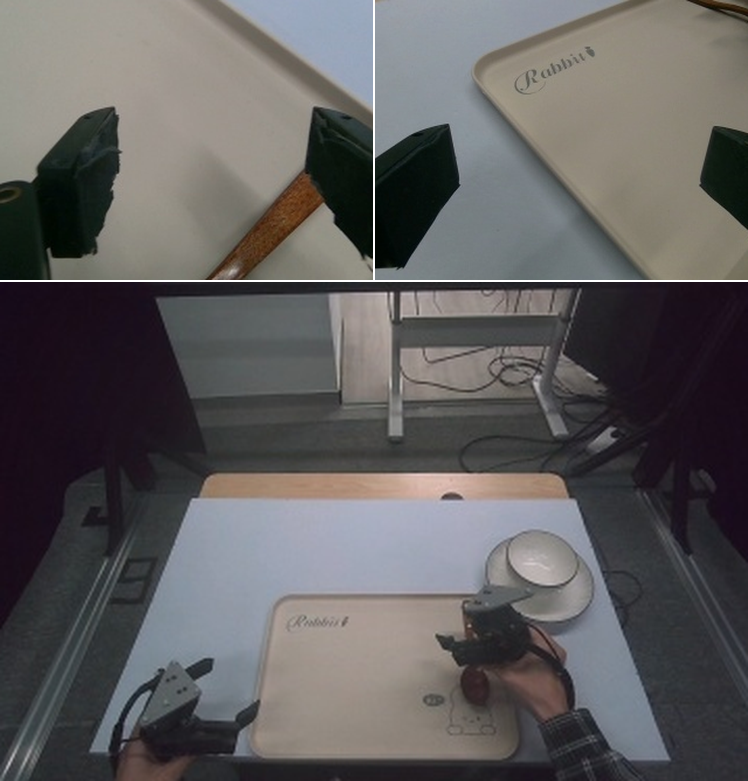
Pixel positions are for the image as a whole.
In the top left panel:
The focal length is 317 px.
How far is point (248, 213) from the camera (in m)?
0.136
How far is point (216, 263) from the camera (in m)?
0.126
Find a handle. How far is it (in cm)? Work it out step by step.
Pixel: (265, 232)
Endpoints: (252, 228), (274, 249)
Span in pixels = sqrt((274 - 252)**2 + (249 - 228)**2) = 30 px
Physical span ~ 1.2 cm
Distance = focal length * physical span / span in pixels = 317 * 1.2 / 30 = 12.7 cm
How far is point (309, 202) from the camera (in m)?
0.138
